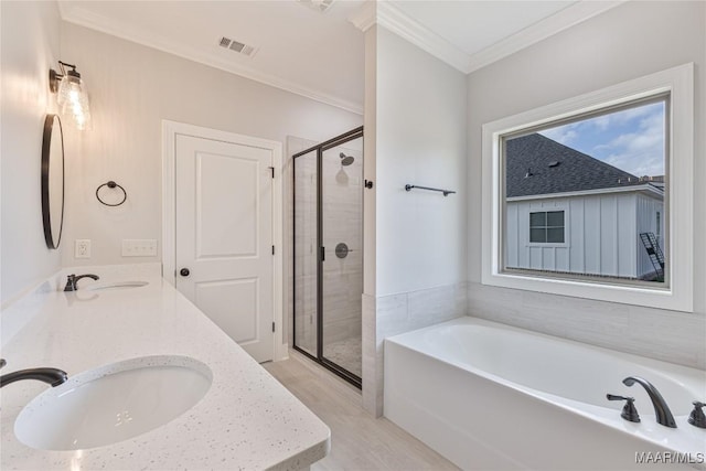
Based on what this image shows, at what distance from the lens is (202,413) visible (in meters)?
0.59

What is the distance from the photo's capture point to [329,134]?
10.7 feet

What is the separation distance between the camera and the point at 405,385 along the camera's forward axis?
76.2 inches

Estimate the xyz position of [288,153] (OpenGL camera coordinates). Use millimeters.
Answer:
(-611, 773, -2967)

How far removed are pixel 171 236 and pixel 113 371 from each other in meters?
1.79

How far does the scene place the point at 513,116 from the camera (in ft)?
7.68

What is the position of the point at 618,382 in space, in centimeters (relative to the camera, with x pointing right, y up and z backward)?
(146, -81, -172)

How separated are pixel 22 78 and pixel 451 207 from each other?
2.49 meters

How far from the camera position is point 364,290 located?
2.13 m

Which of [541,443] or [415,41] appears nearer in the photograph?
[541,443]

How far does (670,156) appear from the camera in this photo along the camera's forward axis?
1.73 metres

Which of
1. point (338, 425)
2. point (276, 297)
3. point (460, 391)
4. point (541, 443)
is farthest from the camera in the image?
point (276, 297)

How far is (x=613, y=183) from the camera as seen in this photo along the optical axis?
1.98m

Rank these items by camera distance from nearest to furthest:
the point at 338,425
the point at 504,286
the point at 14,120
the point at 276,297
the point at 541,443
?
the point at 14,120 → the point at 541,443 → the point at 338,425 → the point at 504,286 → the point at 276,297

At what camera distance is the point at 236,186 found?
268 centimetres

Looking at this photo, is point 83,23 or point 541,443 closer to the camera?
point 541,443

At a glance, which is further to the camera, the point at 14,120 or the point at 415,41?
the point at 415,41

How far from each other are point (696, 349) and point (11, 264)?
9.88 feet

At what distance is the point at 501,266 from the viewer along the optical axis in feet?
8.32

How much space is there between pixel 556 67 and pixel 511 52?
1.22 feet

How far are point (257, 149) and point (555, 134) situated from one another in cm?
236

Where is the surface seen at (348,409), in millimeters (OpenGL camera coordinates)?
(-34, -1196, -2150)

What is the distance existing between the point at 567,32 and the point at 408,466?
282cm
